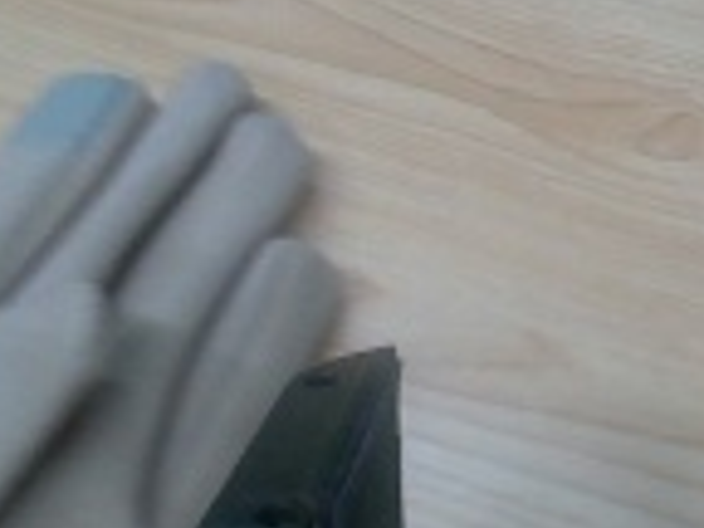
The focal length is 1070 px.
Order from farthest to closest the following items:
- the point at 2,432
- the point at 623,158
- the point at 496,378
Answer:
the point at 623,158, the point at 496,378, the point at 2,432

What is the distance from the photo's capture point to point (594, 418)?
0.173 metres

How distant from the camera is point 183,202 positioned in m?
0.199

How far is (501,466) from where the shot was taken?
0.557ft

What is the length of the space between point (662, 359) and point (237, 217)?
7.8 centimetres

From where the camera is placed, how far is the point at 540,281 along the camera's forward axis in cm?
19.3

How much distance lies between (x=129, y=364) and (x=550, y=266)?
0.250ft

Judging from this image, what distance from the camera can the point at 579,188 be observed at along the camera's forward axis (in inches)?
8.12

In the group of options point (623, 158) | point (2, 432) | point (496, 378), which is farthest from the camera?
point (623, 158)

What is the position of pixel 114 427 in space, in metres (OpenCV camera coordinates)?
(-0.035, 0.025, 0.164)

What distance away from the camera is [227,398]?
0.568 ft

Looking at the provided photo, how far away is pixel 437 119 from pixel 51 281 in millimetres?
82

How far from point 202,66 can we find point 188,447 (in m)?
0.085

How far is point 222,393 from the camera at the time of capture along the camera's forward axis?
0.173 m

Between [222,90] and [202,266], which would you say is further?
[222,90]

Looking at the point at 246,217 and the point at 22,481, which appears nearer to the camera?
the point at 22,481

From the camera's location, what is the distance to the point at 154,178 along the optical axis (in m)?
0.203

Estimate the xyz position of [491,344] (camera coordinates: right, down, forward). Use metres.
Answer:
(0.025, 0.014, 0.185)

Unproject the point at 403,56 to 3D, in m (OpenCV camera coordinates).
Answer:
(0.012, -0.044, 0.235)

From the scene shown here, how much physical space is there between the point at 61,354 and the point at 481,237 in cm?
8.0

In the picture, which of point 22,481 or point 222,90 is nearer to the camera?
point 22,481

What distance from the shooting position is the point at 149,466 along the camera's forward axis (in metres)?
0.164
